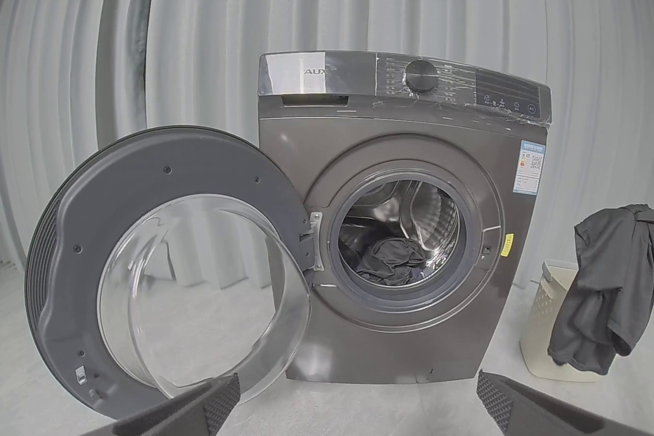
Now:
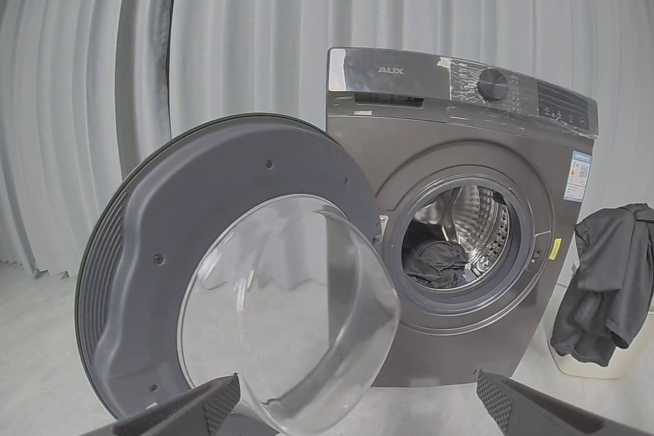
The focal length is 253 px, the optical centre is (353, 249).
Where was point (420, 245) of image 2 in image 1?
[376, 243]
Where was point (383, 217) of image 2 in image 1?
[317, 213]
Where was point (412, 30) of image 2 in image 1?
[377, 29]
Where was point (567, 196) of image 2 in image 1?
[517, 189]
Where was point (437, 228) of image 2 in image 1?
[395, 226]
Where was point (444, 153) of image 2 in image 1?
[375, 148]
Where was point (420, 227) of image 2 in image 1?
[377, 225]
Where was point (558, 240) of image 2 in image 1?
[510, 235]
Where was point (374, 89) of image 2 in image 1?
[301, 91]
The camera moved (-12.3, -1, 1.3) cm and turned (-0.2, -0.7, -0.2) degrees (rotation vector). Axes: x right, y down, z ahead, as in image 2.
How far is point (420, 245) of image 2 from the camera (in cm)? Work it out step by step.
In image 1: (376, 243)
Lens distortion: small
Corrected for the turn = (376, 243) rotated by (0.2, 0.7, 0.2) degrees = (379, 242)
Shift in x = 379 - 420 = -41 px
Pixels from centre = 379 - 353 = 26 px
Depth = (focal length × move right - pixels from centre × move ahead) / shift = (253 × (-12.3) - 26 × 1.3) / (-41) = (-3111.9 - 33.8) / (-41) = -3145.7 / (-41) = 76.7 cm
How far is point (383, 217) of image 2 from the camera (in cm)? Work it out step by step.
In image 1: (317, 213)
Lens distortion: small
Corrected for the turn = (317, 213) rotated by (0.2, 0.7, 0.2) degrees = (320, 212)
Shift in x = 320 - 383 = -63 px
Pixels from centre = 320 - 353 = -33 px
Depth = (focal length × move right - pixels from centre × move ahead) / shift = (253 × (-12.3) - (-33) × 1.3) / (-63) = (-3111.9 - (-42.9)) / (-63) = -3069 / (-63) = 48.7 cm
